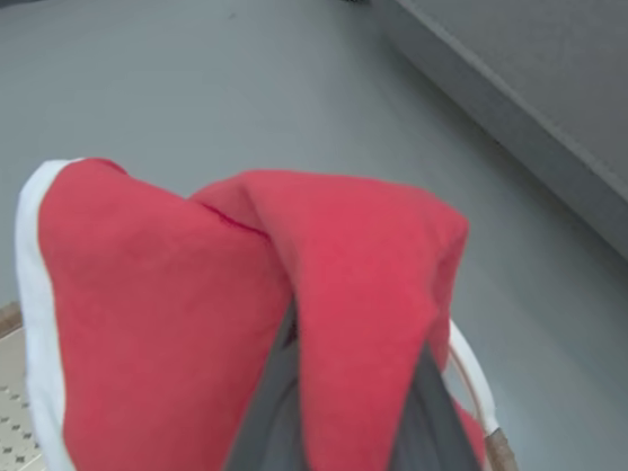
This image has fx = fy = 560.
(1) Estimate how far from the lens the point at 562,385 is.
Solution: I'd say 0.425 m.
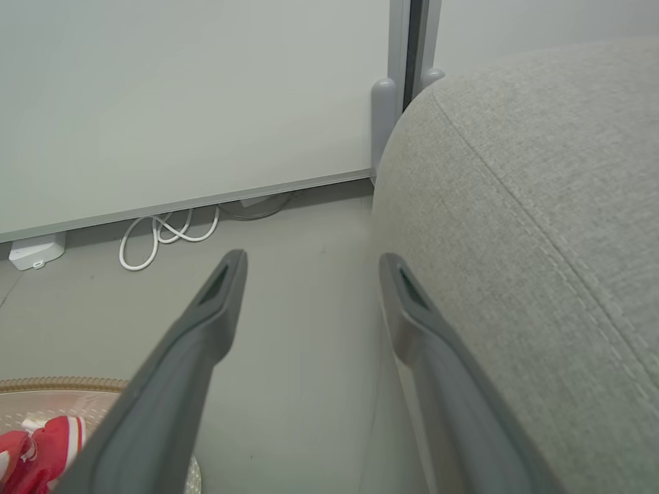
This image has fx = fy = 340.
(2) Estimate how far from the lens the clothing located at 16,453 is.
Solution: I'd say 0.271 m.
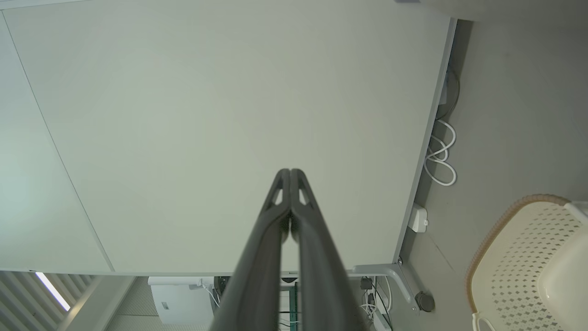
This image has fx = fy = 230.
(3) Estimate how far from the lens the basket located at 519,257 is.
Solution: I'd say 0.385 m.
